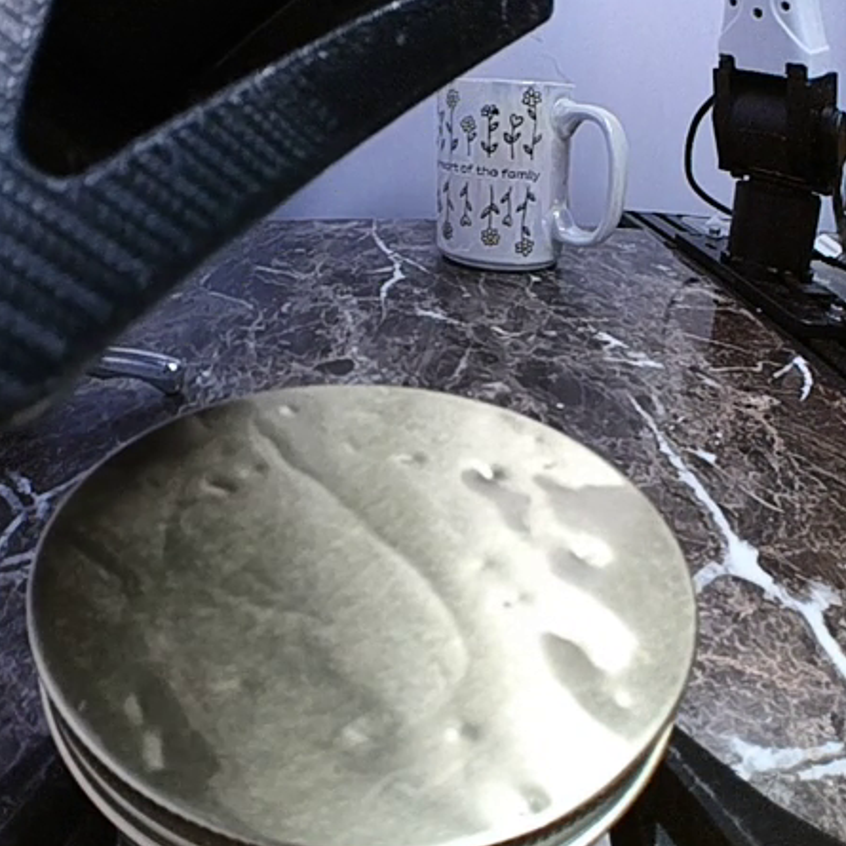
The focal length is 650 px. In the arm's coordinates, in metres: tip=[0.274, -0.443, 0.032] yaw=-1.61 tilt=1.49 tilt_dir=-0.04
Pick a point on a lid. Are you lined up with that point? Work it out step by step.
Lid: pixel (364, 594)
Spot straight below the gripper: (362, 752)
Gap right in the image ~ 0.001 m
Gap up in the image ~ -0.007 m (as if seen from straight overhead; perspective puts the point's pixel above the landing spot)
Image right, in the arm's axes = (cos(yaw), sin(yaw)) = (cos(-1.61), sin(-1.61)) = (-0.039, -0.999)
Image up, in the arm's axes = (-sin(yaw), cos(yaw)) = (0.999, -0.039)
Move = gap right * image right + gap up * image up = 0.001 * (-0.039, -0.999) + (-0.007) * (0.999, -0.039) = (-0.007, -0.001) m
New position = tip + move = (0.274, -0.443) + (-0.007, -0.001) = (0.267, -0.444) m
Distance to move = sqrt((-0.007)**2 + (-0.001)**2) = 0.007 m
Lined up (within 0.02 m)? 0.007 < 0.02, so yes
